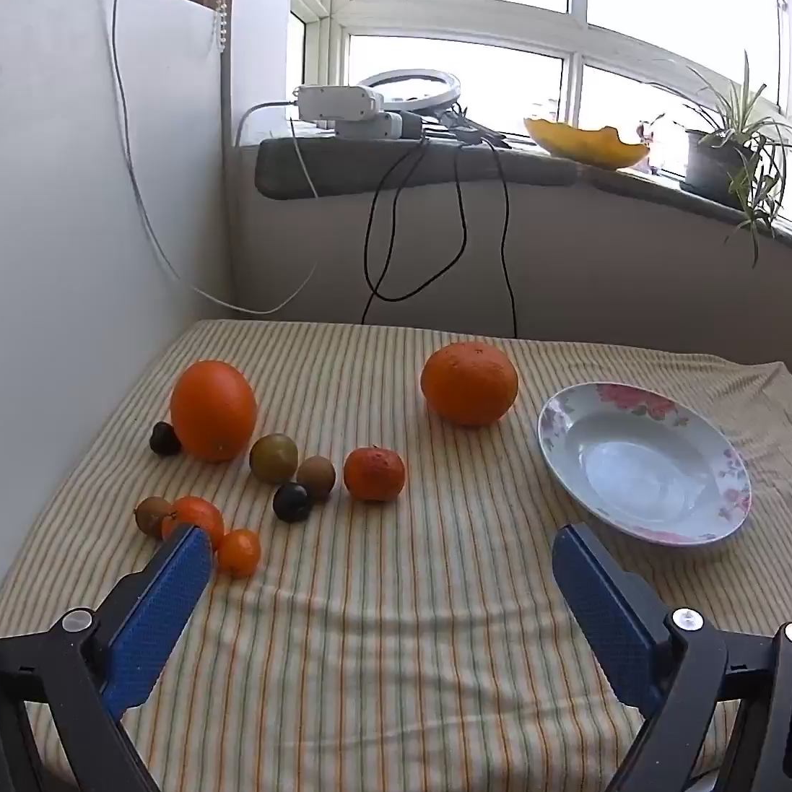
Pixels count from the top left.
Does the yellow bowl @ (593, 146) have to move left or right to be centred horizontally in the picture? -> Left.
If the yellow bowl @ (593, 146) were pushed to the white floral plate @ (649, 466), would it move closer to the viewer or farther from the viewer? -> Closer.
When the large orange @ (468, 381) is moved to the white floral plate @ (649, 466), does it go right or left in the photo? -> Right.
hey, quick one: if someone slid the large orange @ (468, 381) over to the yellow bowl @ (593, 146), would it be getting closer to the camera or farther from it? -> Farther.
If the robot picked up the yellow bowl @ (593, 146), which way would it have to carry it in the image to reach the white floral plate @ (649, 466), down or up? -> Down.
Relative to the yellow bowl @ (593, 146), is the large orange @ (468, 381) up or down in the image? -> Down.
